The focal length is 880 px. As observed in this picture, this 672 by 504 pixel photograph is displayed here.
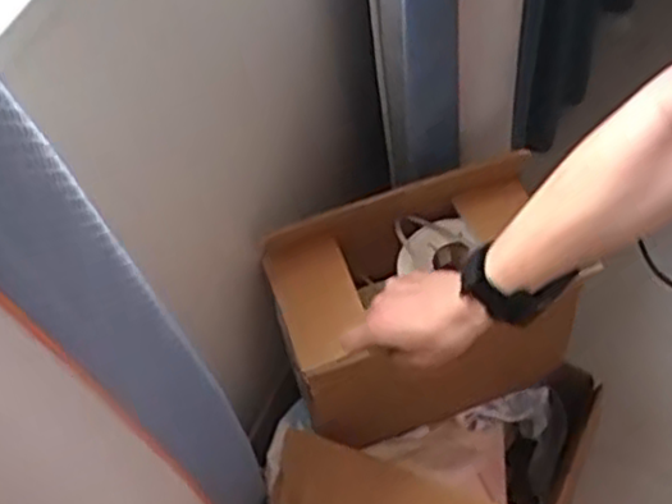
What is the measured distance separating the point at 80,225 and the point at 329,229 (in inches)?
19.44

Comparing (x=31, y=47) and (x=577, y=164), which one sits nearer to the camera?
(x=31, y=47)

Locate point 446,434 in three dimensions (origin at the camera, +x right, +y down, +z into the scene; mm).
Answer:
(118, 195, 933)

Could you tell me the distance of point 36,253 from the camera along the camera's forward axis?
305mm

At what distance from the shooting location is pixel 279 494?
0.857 m

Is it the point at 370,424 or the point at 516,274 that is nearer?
the point at 516,274

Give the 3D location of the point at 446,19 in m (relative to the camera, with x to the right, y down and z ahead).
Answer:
(0.089, -0.187, 0.703)

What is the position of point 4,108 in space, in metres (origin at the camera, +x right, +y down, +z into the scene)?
(-0.101, -0.044, 0.274)

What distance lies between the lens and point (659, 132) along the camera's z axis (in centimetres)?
49.8

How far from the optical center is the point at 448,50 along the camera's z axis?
2.418 ft

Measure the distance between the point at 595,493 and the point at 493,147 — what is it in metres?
0.532

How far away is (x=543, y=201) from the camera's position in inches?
23.10

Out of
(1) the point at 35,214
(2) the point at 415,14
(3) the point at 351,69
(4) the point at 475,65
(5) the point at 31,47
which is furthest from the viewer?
(3) the point at 351,69

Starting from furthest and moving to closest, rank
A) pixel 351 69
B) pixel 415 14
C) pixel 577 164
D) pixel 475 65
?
1. pixel 351 69
2. pixel 475 65
3. pixel 415 14
4. pixel 577 164

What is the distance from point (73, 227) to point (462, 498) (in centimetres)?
59.5

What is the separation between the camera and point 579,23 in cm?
117.3

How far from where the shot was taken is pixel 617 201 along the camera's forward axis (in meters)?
0.538

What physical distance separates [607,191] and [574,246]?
49 millimetres

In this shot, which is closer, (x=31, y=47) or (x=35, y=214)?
(x=35, y=214)

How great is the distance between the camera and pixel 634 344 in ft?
3.951

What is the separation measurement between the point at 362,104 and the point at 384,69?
0.046m

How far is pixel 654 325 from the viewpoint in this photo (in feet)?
3.988
